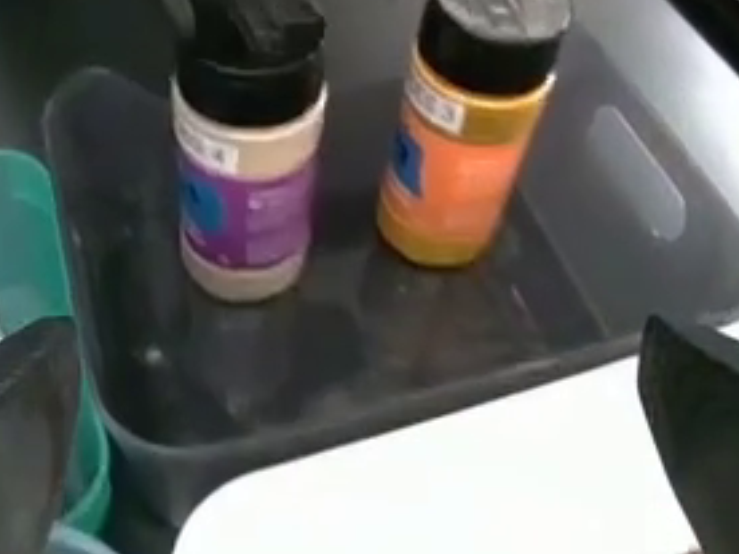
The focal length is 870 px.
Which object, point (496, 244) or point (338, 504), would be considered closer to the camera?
point (338, 504)

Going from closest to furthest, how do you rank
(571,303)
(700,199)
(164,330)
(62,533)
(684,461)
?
(684,461), (62,533), (700,199), (164,330), (571,303)

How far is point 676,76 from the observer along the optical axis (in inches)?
17.08

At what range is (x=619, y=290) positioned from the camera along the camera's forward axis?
32.7 cm

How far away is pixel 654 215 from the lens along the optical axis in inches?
11.95

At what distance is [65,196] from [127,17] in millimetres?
173

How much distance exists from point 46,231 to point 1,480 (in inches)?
8.15

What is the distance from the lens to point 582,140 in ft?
1.093

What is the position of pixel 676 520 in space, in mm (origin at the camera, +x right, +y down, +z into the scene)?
(75, 59, 224)

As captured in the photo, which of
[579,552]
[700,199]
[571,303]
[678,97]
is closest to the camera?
[579,552]

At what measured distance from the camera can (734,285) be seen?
267 mm

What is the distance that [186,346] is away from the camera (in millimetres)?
311

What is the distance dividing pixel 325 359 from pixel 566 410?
110 mm

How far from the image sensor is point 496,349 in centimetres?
32.8

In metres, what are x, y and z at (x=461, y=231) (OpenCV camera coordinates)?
(0.033, -0.017, 0.321)

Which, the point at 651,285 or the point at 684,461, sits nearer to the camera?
the point at 684,461

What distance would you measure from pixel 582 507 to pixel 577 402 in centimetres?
2.6

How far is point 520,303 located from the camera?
0.342 meters

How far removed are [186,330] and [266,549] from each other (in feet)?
0.433

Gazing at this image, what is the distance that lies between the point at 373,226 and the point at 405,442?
0.150 m

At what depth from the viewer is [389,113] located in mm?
391

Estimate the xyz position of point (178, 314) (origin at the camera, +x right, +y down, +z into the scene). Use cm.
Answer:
(-7.1, 1.4, 31.8)

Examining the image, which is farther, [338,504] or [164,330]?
[164,330]
